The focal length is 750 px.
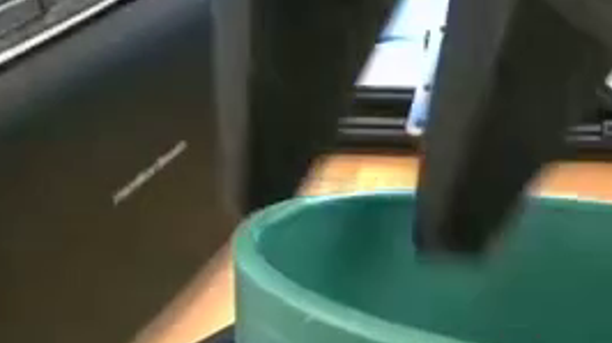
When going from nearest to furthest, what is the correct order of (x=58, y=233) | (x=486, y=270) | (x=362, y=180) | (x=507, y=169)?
(x=507, y=169) → (x=486, y=270) → (x=58, y=233) → (x=362, y=180)

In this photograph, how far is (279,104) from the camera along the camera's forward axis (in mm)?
116

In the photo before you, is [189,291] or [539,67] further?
[189,291]

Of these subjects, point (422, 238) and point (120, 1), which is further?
point (120, 1)

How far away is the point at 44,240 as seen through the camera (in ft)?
1.26

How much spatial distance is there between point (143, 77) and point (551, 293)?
1.085 ft

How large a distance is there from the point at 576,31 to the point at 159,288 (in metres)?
0.40

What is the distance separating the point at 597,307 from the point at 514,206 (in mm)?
36

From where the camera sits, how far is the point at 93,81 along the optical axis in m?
0.39

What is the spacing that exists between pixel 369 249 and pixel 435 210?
0.055ft

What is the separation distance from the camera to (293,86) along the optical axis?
0.12m

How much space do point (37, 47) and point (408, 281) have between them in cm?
31.4

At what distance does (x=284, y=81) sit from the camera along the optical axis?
115 mm

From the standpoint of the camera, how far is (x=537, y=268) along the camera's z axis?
0.373 feet

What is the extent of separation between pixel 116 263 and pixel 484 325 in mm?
335

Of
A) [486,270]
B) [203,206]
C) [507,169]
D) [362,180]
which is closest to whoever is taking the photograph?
[507,169]

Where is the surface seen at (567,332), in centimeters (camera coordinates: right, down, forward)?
(4.1, 2.6, 11.2)

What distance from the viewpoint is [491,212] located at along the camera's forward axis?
0.288ft

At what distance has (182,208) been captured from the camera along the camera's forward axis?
18.06 inches

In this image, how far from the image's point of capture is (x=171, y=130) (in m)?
0.44

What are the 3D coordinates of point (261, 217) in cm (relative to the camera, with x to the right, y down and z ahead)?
(-0.5, 0.6, 9.2)

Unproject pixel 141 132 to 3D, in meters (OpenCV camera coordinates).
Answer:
(-0.083, -0.020, 0.421)

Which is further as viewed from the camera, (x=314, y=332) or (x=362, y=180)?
(x=362, y=180)
